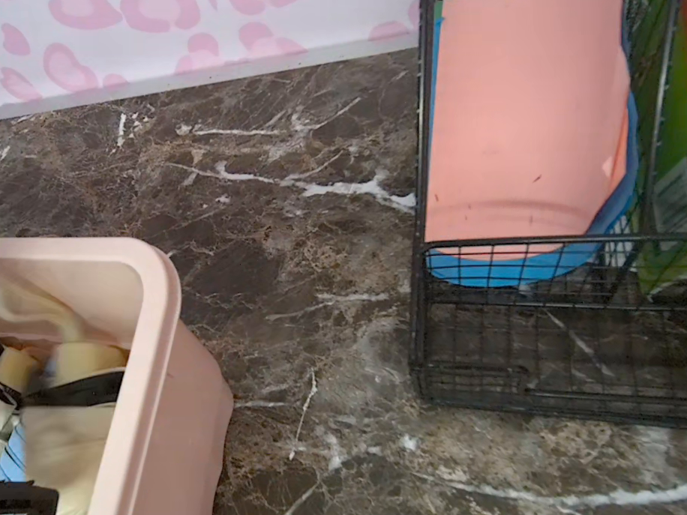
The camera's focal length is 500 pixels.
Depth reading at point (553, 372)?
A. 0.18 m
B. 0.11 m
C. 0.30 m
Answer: C. 0.30 m
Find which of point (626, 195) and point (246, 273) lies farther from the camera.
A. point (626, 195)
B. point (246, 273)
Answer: B. point (246, 273)
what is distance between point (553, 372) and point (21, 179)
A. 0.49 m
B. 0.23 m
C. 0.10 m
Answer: A. 0.49 m
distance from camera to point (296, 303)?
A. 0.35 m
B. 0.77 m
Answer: A. 0.35 m
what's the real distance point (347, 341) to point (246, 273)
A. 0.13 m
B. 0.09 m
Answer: B. 0.09 m
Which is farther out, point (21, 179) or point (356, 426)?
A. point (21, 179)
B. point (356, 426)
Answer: A. point (21, 179)
